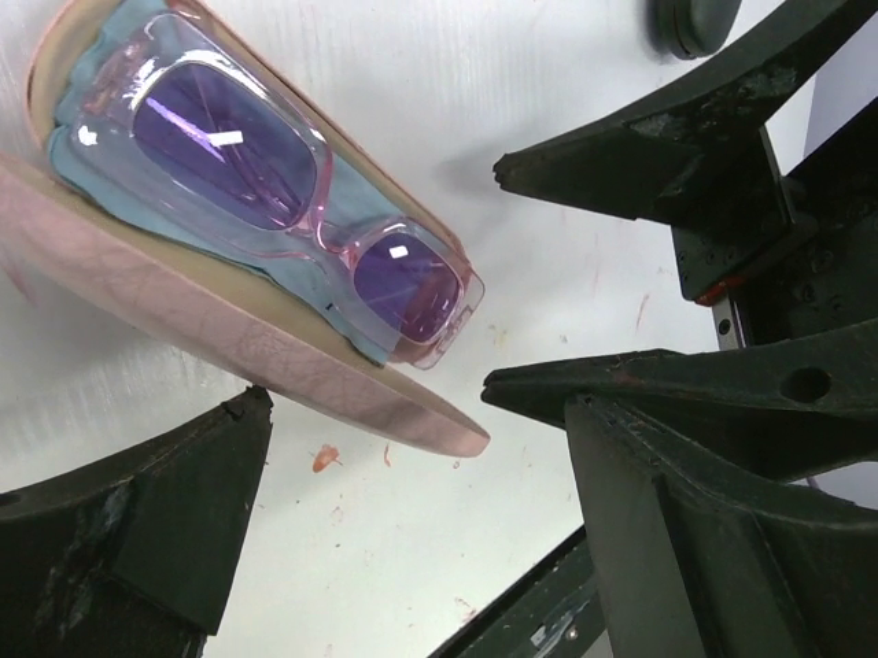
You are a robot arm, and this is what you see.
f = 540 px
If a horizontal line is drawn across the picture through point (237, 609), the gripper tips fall above it.
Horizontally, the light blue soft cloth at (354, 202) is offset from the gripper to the left.
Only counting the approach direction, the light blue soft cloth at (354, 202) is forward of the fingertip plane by 0.07 m.
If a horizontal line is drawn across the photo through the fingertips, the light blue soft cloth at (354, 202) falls above it.
